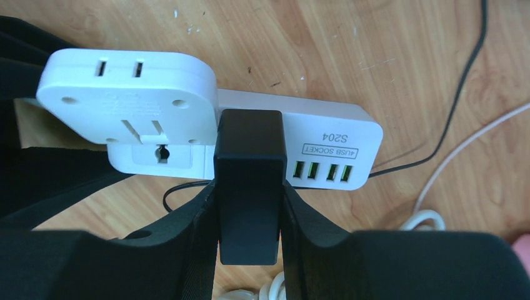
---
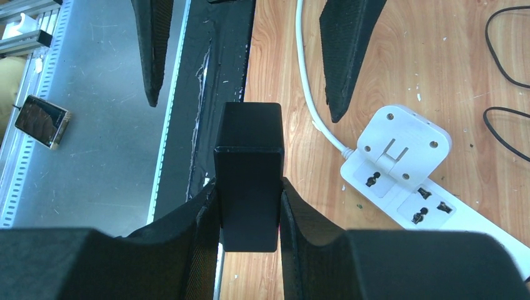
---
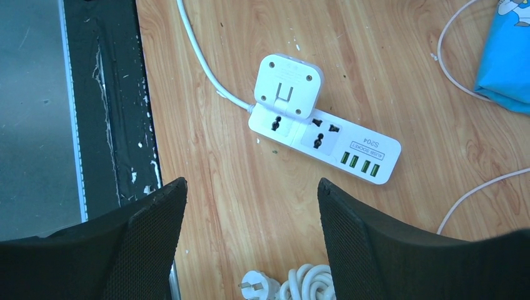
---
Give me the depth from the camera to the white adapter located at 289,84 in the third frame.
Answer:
266mm
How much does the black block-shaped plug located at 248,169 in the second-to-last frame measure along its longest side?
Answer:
79mm
